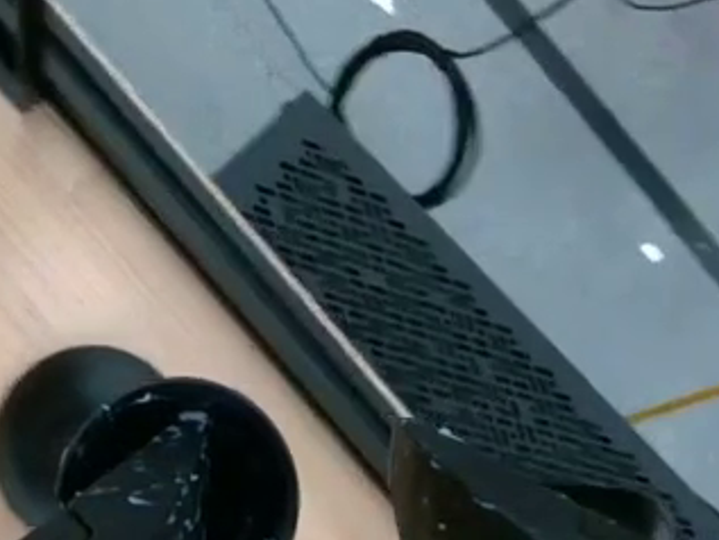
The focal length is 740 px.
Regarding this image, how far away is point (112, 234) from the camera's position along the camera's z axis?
0.251 m

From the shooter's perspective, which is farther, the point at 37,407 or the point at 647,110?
the point at 647,110

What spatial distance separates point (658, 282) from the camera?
1.528m

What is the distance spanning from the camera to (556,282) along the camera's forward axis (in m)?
1.415

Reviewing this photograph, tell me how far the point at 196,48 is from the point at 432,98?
0.424m

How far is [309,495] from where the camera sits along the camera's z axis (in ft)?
0.868

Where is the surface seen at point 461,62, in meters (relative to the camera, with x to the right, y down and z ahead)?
(0.173, -0.371, 1.415)

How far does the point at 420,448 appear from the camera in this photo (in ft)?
0.313

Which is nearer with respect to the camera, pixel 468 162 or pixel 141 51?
pixel 141 51

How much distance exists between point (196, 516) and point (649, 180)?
5.223ft

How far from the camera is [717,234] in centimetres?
161.8

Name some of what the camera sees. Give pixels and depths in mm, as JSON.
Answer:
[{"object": "black holder", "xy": [250, 495], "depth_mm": 100}]

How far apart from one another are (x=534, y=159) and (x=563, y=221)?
0.408 feet

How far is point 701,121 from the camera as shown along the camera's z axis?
1652 mm

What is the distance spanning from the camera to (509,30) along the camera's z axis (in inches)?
57.75

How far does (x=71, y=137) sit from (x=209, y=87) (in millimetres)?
946

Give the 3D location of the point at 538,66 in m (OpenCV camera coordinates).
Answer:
(0.321, -0.375, 1.487)

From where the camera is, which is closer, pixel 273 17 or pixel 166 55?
pixel 166 55
